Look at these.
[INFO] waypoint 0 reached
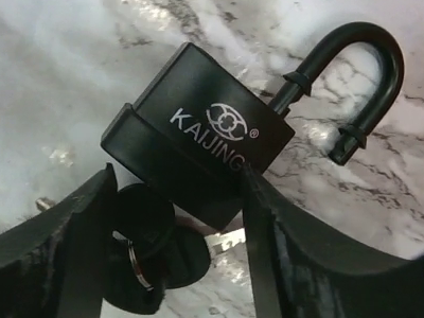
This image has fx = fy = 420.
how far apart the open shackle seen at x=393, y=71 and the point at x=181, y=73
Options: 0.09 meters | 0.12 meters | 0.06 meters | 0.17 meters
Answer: 0.09 meters
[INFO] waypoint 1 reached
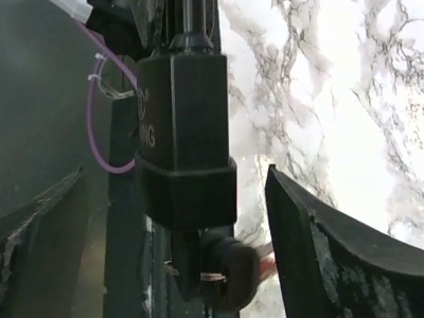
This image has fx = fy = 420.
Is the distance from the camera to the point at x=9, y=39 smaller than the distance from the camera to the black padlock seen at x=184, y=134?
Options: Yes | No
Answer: No
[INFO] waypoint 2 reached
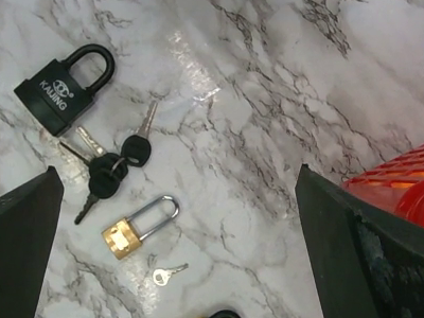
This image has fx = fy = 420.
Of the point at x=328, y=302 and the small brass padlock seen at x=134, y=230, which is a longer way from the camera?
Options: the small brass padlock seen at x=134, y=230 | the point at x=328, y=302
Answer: the small brass padlock seen at x=134, y=230
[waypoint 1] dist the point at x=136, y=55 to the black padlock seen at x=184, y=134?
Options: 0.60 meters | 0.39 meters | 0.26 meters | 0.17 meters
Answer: 0.39 meters
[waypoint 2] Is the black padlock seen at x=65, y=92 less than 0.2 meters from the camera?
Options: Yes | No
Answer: No
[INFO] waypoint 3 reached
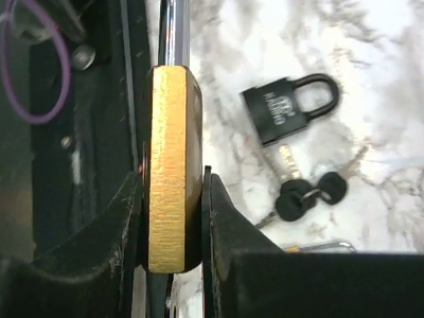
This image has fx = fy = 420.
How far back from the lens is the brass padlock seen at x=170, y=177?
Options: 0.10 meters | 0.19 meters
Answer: 0.10 meters
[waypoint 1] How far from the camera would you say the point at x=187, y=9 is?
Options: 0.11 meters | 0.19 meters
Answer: 0.11 meters
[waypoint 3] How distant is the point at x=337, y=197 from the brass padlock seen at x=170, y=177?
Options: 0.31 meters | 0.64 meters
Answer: 0.31 meters
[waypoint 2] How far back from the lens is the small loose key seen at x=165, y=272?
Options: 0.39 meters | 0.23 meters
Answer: 0.39 meters
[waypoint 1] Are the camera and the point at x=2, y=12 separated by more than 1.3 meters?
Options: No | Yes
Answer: No
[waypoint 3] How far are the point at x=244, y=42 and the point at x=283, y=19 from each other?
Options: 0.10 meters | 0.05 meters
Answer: 0.05 meters
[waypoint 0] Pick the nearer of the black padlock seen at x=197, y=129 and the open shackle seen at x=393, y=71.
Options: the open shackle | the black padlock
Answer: the black padlock
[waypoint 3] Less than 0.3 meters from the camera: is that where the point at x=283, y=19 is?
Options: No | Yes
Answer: No
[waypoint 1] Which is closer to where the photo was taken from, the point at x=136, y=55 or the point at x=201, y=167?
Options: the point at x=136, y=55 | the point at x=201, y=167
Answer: the point at x=201, y=167
